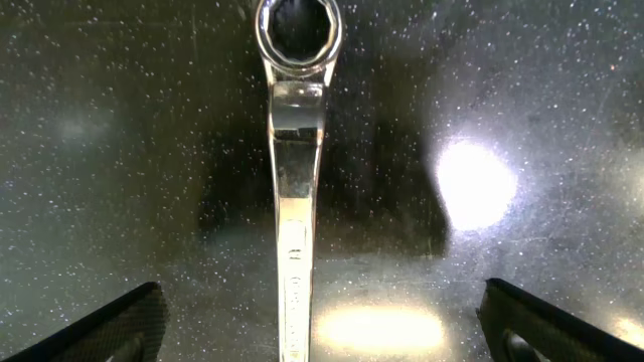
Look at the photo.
<question>From the wrist cam's point of view, where is the silver wrench seen at (295,181) relative to the gripper's aim, horizontally and vertically? Use inches. Answer in JSON. Positive means right and down.</question>
<answer>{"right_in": -0.3, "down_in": -1.3}</answer>
<question>After going 1 inch forward, am I still short of the silver wrench seen at (295,181)? Answer in JSON.</question>
<answer>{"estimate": false}</answer>
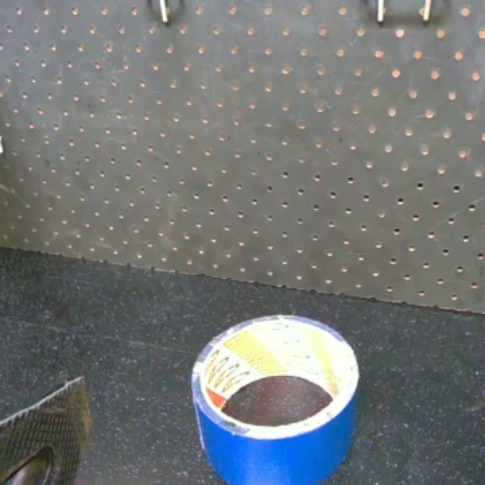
<question>From the wrist cam's point of view, where is the blue tape roll seen at (276,396) relative to the gripper's aim, horizontally and vertically? Use inches. Answer in JSON. Use signs: + is right and down.</question>
<answer>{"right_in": -0.6, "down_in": 5.9}</answer>
<question>After going 2.4 inches forward, am I still short of the blue tape roll seen at (276,396)? Answer in JSON.</question>
<answer>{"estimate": true}</answer>
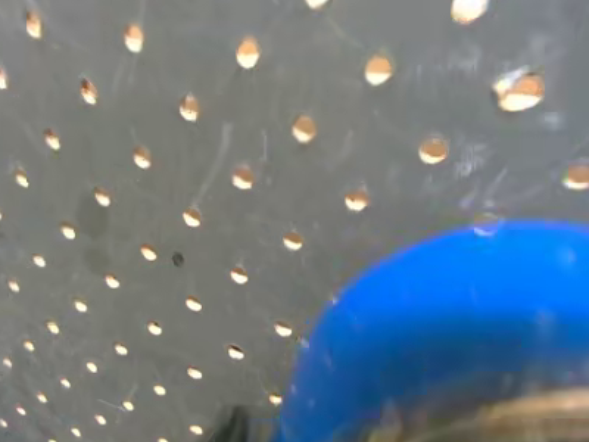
<question>From the wrist cam's point of view, where is the pegboard seen at (36,215) relative to the gripper's aim, horizontally and vertically? Use inches. Answer in JSON. Count right and down as positive.</question>
<answer>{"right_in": -3.0, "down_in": -0.7}</answer>
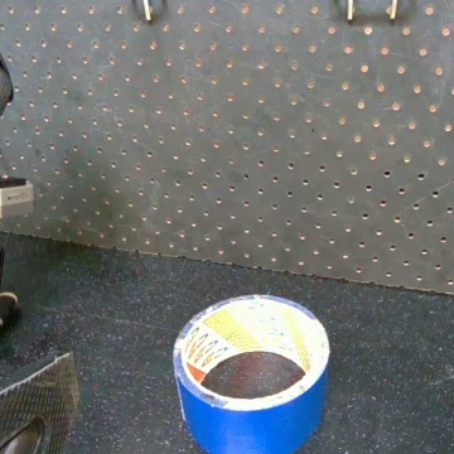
<question>From the wrist cam's point of view, where is the tape roll seen at (252,372) relative to the gripper's aim, horizontally and vertically? Use inches. Answer in JSON. Count right and down as positive.</question>
<answer>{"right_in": -0.6, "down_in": 5.9}</answer>
